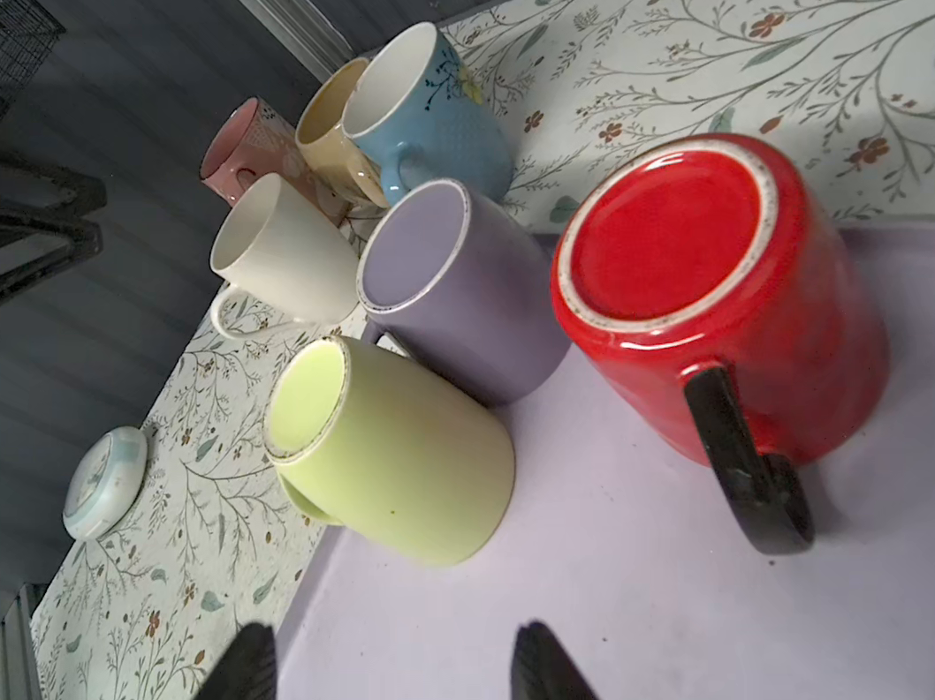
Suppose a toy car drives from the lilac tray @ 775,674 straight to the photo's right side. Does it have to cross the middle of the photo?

No.

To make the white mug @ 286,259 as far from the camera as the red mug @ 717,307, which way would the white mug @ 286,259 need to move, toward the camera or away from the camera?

Toward the camera.

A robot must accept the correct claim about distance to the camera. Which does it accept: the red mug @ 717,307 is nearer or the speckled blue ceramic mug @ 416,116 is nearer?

The red mug is nearer.

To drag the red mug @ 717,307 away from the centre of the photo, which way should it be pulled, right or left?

Right.

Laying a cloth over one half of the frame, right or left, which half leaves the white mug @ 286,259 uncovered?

Right.

